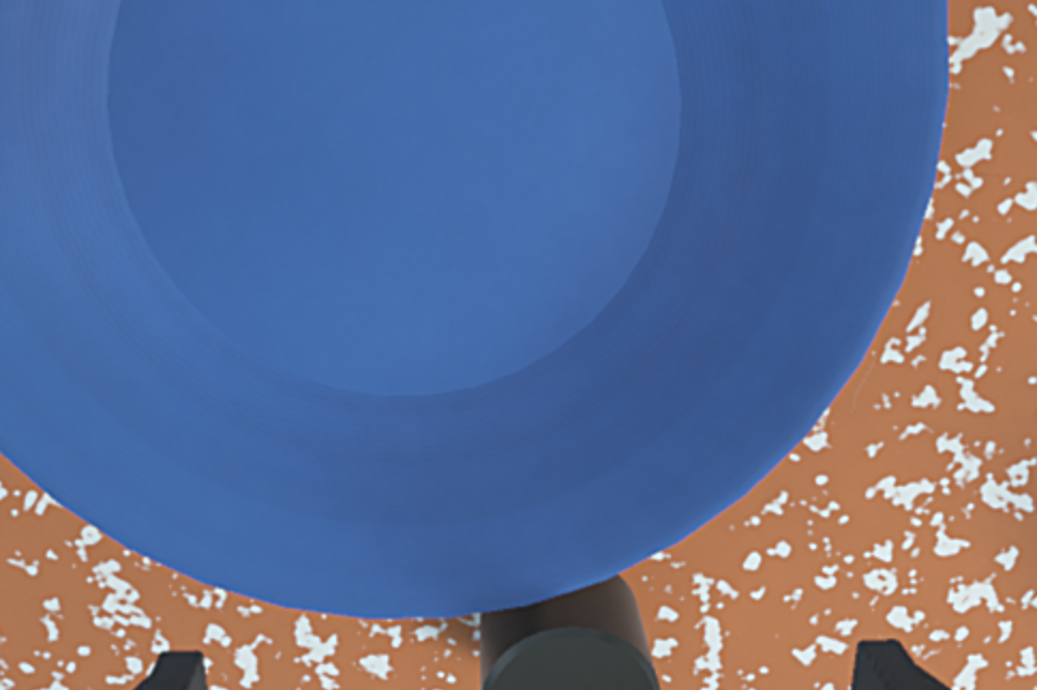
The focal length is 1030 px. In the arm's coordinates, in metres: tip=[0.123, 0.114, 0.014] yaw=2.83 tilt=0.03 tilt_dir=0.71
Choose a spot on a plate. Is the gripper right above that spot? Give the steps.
Plate: pixel (386, 202)
Where the gripper would land: (516, 516)
Offset right in the picture ≈ -0.025 m
Offset up in the picture ≈ 0.060 m
Picture right, in the arm's axes = (cos(yaw), sin(yaw)) = (cos(2.83), sin(2.83)) = (-0.952, 0.307)
Picture up, in the arm's axes = (-sin(yaw), cos(yaw)) = (-0.307, -0.952)
Move = offset right × picture right + offset up × picture up = -0.025 × (-0.952, 0.307) + 0.060 × (-0.307, -0.952) = (0.005, -0.065) m
Goal = tip + move = (0.123, 0.114) + (0.005, -0.065) = (0.128, 0.049) m
Distance to move = √(0.005² + (-0.065)²) = 0.065 m
Lined up (within 0.02 m)? 0.065 ≥ 0.02, so no
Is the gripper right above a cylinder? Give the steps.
Cylinder: pixel (568, 680)
Where the gripper would land: (516, 516)
Offset right in the picture ≈ 0.010 m
Offset up in the picture ≈ -0.030 m
Picture right, in the arm's axes = (cos(yaw), sin(yaw)) = (cos(2.83), sin(2.83)) = (-0.952, 0.307)
Picture up, in the arm's axes = (-sin(yaw), cos(yaw)) = (-0.307, -0.952)
Move = offset right × picture right + offset up × picture up = 0.010 × (-0.952, 0.307) + (-0.030) × (-0.307, -0.952) = (0.000, 0.032) m
Goal = tip + move = (0.123, 0.114) + (0.000, 0.032) = (0.123, 0.146) m
Distance to move = √(0.000² + 0.032²) = 0.032 m
Lined up (within 0.02 m)? 0.032 ≥ 0.02, so no
